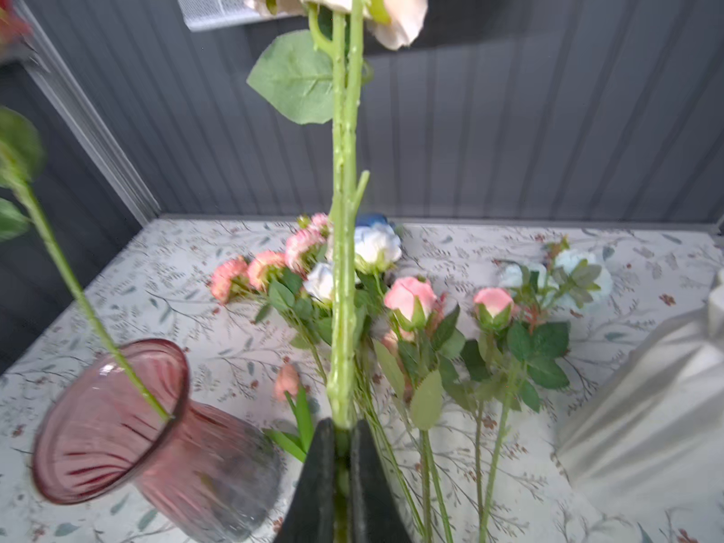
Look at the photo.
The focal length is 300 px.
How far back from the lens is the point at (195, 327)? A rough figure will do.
506 mm.
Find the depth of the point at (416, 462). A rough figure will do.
347 mm.
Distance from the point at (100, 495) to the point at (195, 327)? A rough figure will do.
371 mm.
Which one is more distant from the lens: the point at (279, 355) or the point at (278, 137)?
The point at (278, 137).
